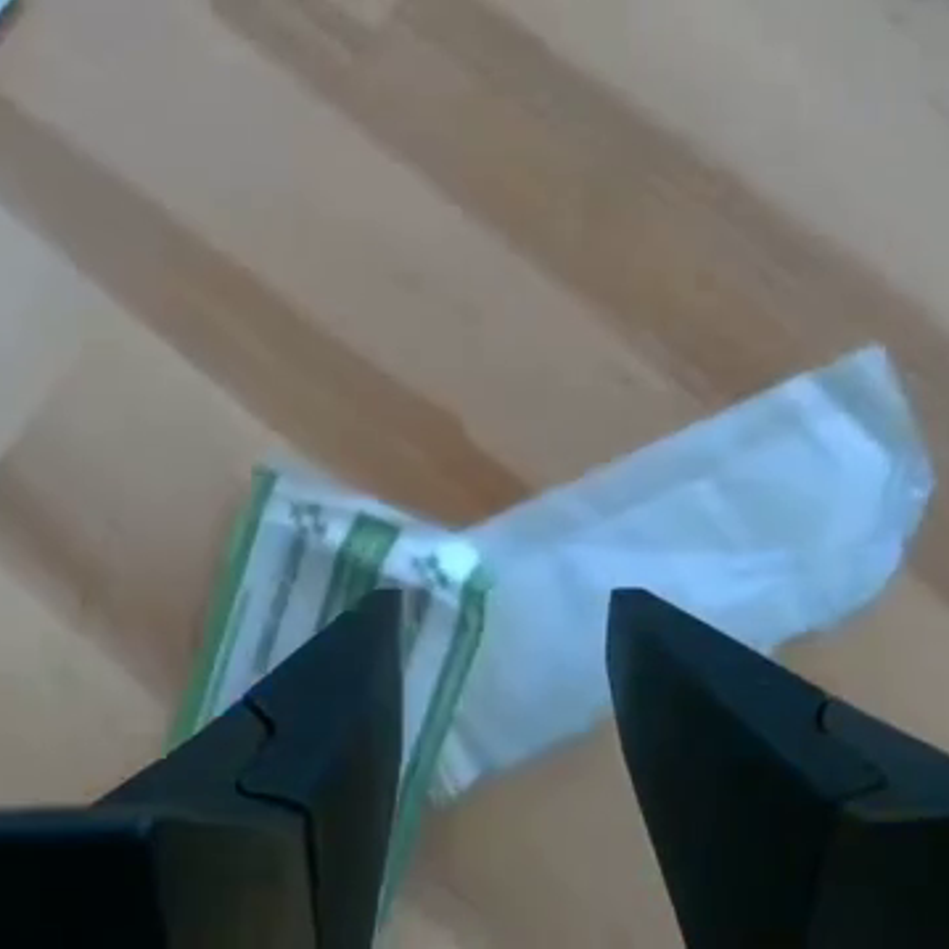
Question: Moving the plain white wrapper at pixel [736, 527] which way, right or left, would make it more off-centre in the picture? Format: JSON
Answer: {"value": "right"}

Question: In image terms, which way, right or left, should the gripper shift to go from the plain white wrapper at pixel [736, 527] over to the green-white strip at pixel [270, 593]? Format: JSON
Answer: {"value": "left"}

